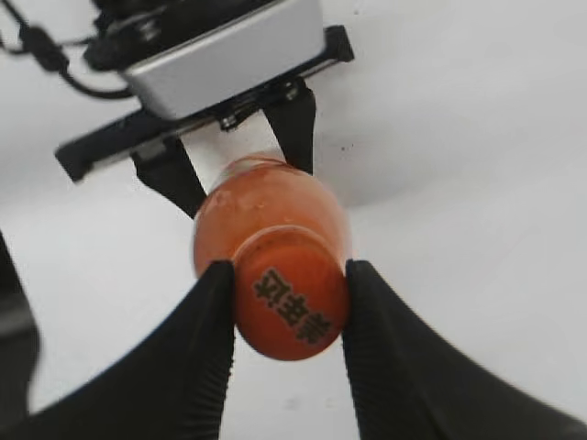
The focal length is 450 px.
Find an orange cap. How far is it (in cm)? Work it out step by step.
Pixel: (292, 302)
Opposite edges: (292, 226), (292, 359)
Span in the image = 359 - 226 = 133 px
Actual span ≈ 3.3 cm
Depth = focal length × actual span / span in the image = 450 × 3.3 / 133 = 11.2 cm
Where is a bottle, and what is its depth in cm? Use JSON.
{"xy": [286, 279], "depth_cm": 10.7}
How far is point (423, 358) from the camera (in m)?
0.075
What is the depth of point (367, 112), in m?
0.351
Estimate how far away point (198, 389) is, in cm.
7.6
